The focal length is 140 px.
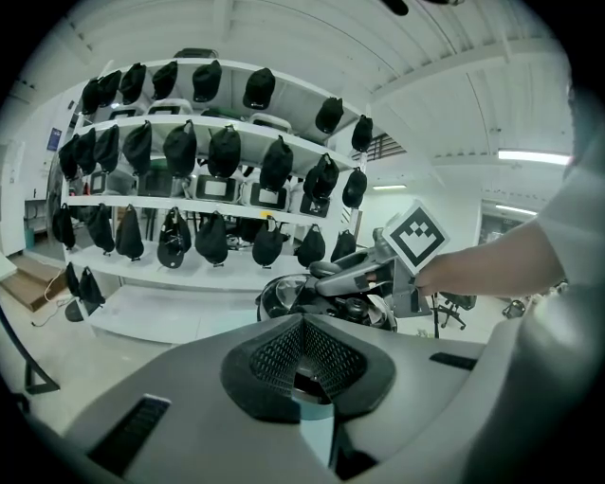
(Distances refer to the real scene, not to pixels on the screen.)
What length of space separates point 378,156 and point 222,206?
4295mm

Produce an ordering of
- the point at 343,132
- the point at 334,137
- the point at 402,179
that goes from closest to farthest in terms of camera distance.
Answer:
1. the point at 343,132
2. the point at 334,137
3. the point at 402,179

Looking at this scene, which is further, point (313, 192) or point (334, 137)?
point (334, 137)

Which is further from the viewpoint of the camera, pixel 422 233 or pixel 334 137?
pixel 334 137

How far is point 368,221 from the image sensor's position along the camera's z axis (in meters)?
4.58

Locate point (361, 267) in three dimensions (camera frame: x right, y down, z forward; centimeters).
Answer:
(8.1, 3.5, 18.7)

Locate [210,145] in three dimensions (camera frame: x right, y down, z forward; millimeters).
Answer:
(-401, -425, 493)

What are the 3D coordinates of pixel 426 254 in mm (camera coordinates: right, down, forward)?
(145, 14, 138)

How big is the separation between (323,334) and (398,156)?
4165mm

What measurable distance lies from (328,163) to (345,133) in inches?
25.64

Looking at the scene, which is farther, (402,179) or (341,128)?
(402,179)

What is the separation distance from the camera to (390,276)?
168mm

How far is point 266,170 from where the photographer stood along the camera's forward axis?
624 mm

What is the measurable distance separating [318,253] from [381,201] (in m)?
4.47

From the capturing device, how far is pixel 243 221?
1.72 metres

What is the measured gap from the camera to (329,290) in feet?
0.66

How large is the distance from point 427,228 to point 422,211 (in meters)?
0.02

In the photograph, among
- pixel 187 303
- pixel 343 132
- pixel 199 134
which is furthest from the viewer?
pixel 343 132

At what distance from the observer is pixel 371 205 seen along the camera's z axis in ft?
14.86

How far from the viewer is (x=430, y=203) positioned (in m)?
3.07

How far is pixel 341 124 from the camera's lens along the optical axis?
97.7cm

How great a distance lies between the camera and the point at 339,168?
3.018 ft

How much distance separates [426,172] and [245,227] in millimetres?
4412
